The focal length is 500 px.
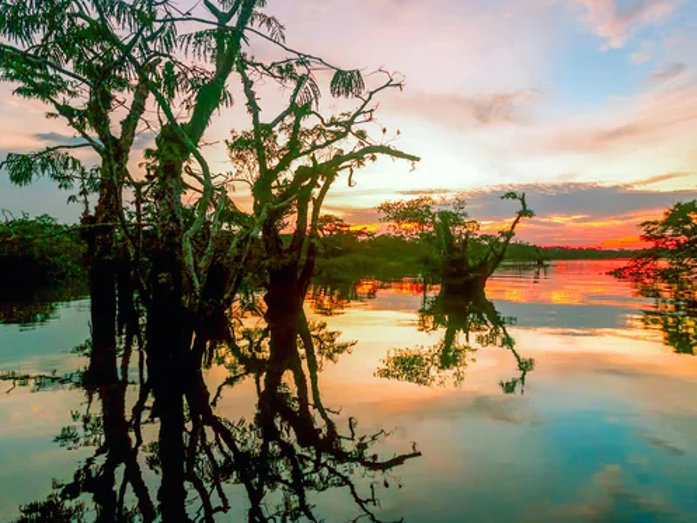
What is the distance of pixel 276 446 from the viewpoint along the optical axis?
758 centimetres

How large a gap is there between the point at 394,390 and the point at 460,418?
2.31m

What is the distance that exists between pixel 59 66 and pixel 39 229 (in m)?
6.04

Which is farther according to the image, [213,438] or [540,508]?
[213,438]

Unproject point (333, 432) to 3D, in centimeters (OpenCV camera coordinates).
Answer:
(-25, 280, 824)

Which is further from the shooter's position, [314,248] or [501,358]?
[314,248]

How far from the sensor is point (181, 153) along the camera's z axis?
41.3ft

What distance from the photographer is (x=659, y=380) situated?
11055 mm

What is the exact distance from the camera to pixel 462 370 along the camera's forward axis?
41.2 ft

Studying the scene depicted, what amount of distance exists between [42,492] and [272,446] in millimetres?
2885

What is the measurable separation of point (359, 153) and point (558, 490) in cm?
1479

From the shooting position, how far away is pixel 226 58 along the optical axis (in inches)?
505

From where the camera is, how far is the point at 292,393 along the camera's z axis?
34.9 ft

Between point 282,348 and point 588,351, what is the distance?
30.3ft

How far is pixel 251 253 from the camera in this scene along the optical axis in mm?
17190

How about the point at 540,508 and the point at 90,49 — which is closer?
the point at 540,508

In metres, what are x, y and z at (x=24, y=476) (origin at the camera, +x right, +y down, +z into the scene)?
(-4.12, 2.74, 6.59)

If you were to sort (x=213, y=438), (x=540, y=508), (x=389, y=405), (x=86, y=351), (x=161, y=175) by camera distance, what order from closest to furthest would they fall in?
(x=540, y=508), (x=213, y=438), (x=389, y=405), (x=161, y=175), (x=86, y=351)

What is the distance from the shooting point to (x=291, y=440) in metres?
7.83

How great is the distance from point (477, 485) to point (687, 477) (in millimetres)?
2692

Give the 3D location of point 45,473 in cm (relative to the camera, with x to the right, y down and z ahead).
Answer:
(-390, 274, 666)

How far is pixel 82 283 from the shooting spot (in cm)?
5050

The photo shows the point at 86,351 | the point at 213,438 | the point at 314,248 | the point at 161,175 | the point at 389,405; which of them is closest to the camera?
the point at 213,438
